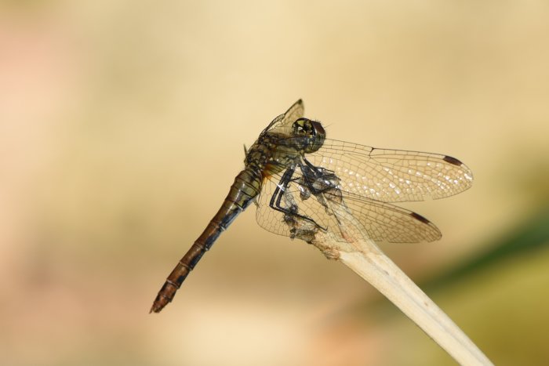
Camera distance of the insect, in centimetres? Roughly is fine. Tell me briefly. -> Estimated at 11 cm.
